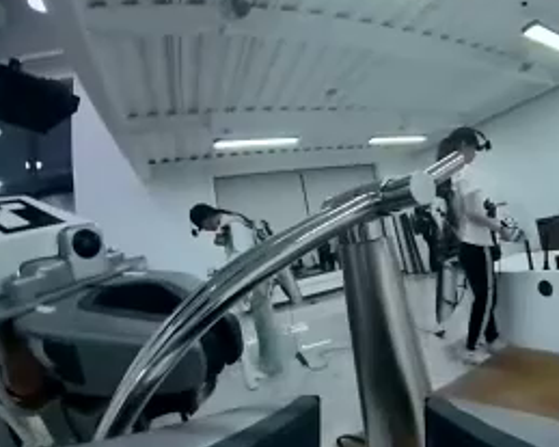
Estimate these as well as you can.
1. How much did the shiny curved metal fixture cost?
I can't tell its price from the photo.
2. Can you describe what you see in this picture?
I see a shiny, curved metal faucet-like fixture up close, with two people wearing head-mounted gear and other equipment in a bright white room behind it.
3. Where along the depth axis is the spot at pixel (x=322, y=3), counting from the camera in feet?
Roughly 7.4 ft.
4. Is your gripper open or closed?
It looks open.
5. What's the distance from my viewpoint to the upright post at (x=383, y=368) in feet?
Roughly 0.3 ft.
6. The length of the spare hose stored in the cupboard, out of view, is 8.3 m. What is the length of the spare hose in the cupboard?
The spare hose is 8.3 m long.
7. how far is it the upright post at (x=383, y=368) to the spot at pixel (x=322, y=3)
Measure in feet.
Roughly 9.2 ft.
